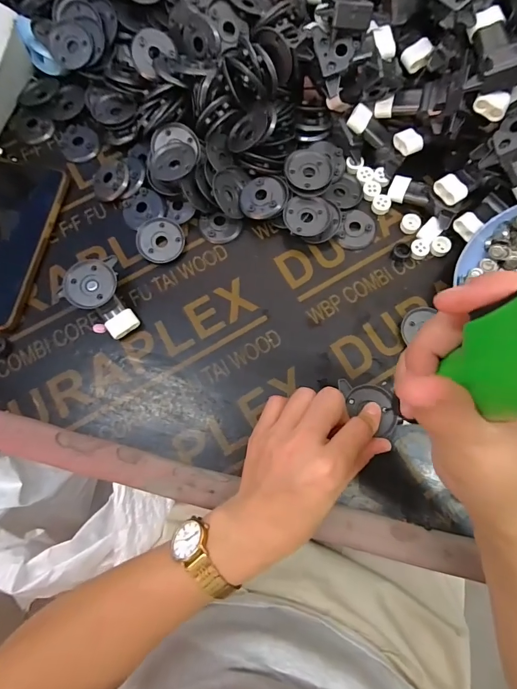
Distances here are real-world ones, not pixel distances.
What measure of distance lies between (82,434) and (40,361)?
0.08 meters

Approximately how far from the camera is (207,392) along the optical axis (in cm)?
32.5

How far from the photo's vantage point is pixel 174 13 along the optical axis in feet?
1.20

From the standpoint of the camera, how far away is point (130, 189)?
14.57 inches

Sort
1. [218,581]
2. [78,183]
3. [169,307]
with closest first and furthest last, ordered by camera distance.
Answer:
[218,581]
[169,307]
[78,183]

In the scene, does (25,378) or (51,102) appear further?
(51,102)

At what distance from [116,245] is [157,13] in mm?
231

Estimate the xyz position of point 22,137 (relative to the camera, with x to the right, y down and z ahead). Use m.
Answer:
(-0.238, -0.208, 0.402)

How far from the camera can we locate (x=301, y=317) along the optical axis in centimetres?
34.0

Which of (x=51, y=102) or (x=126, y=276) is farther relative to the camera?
(x=51, y=102)

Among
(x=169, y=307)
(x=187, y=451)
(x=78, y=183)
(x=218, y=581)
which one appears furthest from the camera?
(x=78, y=183)

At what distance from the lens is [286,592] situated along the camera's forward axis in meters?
0.45

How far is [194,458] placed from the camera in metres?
0.31

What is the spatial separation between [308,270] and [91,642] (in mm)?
325

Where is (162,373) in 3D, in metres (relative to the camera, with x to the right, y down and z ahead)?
(-0.083, 0.026, 0.331)

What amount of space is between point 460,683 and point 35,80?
82.6 centimetres

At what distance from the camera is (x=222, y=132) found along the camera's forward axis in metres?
0.36

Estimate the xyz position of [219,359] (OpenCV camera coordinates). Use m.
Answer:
(-0.033, 0.014, 0.332)

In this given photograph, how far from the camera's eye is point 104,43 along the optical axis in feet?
1.27

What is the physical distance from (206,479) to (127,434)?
0.255 ft

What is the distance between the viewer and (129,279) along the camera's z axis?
0.35 metres

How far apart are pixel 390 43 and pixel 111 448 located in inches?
16.25

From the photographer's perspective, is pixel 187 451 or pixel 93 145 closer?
pixel 187 451
